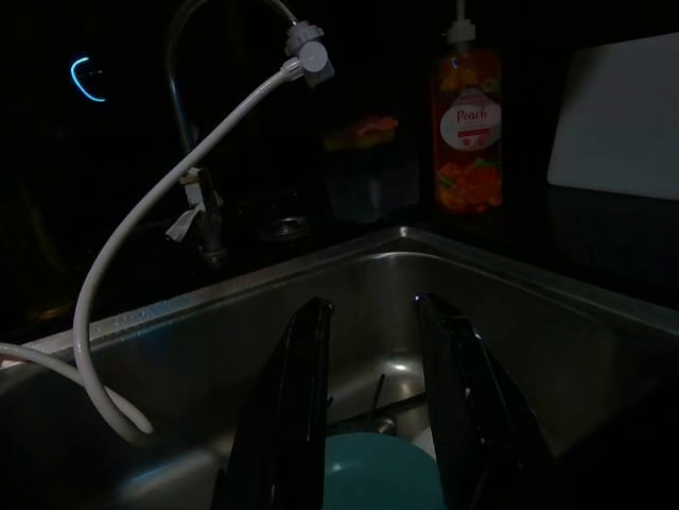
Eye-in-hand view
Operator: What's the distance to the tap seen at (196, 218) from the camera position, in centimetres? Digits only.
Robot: 52
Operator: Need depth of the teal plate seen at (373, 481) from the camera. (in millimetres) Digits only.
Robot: 438
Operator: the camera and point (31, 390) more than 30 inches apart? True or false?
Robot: false
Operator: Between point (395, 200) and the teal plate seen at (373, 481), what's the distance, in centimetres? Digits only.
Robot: 37
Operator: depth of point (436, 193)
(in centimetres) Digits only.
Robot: 59
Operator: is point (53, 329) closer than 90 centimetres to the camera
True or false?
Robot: true
